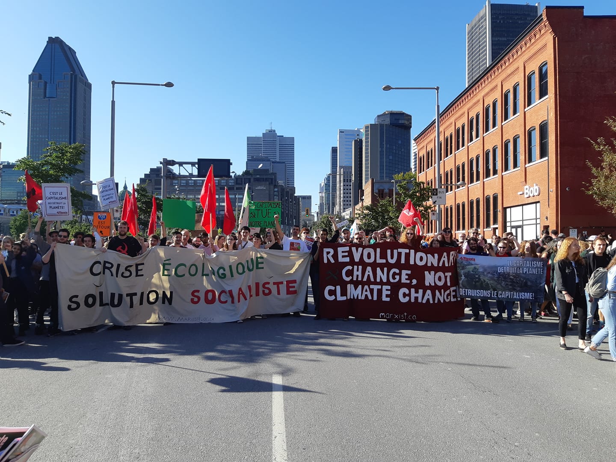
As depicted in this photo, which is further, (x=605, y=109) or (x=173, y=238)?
(x=605, y=109)

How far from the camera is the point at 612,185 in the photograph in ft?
68.4

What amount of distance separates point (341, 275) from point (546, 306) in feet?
15.4

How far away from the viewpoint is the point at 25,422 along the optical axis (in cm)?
464

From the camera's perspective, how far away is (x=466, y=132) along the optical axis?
40750 mm

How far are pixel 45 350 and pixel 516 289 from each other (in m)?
8.59

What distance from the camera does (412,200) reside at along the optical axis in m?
36.7

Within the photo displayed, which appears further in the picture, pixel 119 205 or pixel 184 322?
pixel 119 205

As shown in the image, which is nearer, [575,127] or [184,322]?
[184,322]

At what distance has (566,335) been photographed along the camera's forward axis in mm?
8992

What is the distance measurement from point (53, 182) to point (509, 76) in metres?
26.1

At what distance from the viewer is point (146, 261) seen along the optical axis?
1005 cm

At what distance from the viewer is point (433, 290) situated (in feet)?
35.1

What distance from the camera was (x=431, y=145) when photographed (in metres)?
52.0

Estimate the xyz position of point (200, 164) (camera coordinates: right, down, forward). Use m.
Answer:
(-10.91, -6.78, 53.53)

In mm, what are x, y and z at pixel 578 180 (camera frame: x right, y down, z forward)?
(13100, -2451, 25406)

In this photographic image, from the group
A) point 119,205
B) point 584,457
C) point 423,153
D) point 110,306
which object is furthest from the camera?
point 423,153

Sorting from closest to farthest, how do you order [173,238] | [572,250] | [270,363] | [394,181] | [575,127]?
[270,363]
[572,250]
[173,238]
[575,127]
[394,181]

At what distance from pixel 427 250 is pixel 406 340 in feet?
9.42

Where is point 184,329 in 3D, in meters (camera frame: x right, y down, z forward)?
(-2.22, 1.77, 9.46)

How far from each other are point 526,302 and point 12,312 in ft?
32.9

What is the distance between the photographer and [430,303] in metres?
10.6

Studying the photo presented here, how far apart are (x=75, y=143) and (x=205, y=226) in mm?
15588
